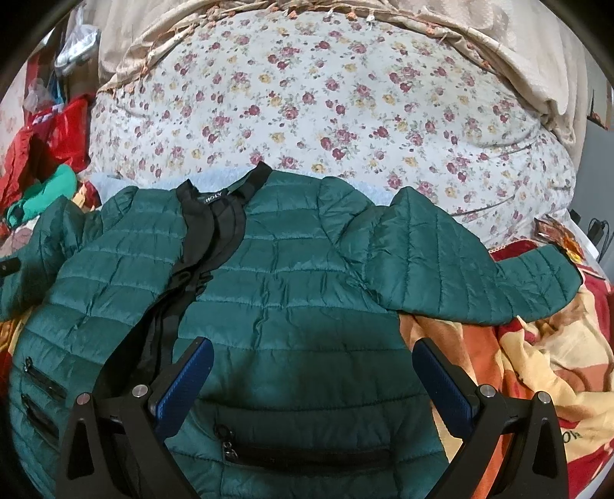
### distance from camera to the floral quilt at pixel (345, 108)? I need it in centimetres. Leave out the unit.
37.3

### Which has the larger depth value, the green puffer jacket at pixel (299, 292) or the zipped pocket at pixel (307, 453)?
green puffer jacket

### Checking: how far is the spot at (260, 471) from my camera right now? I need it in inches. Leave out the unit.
4.2

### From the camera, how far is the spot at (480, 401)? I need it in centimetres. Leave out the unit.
5.5

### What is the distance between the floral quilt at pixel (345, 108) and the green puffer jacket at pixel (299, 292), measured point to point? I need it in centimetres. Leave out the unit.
37.3

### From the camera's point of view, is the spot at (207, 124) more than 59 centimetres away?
No.

